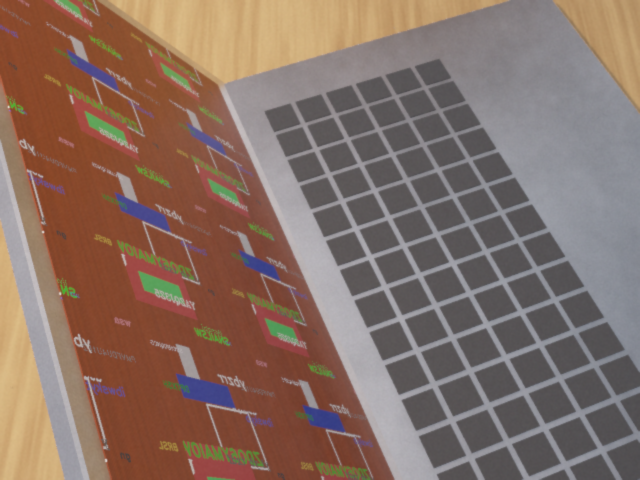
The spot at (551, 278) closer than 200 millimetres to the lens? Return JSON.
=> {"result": false}
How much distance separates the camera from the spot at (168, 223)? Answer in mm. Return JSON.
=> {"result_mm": 359}
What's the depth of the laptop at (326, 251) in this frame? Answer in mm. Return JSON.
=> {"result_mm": 467}
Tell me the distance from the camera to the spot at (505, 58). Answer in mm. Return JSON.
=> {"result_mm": 540}
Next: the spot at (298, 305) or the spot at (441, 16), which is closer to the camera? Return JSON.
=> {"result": "spot at (298, 305)"}
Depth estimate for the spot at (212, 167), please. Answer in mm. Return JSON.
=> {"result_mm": 434}
